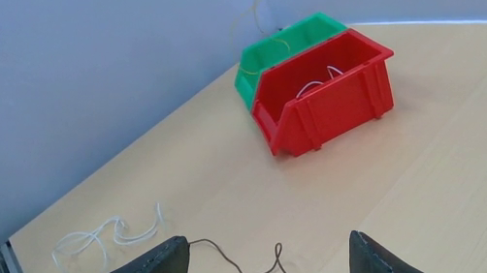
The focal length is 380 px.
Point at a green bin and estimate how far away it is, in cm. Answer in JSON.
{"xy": [319, 27], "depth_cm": 61.5}
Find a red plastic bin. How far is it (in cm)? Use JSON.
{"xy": [295, 124], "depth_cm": 45.5}
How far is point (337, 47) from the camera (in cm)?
52.9
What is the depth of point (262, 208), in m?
0.446
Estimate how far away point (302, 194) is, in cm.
43.9
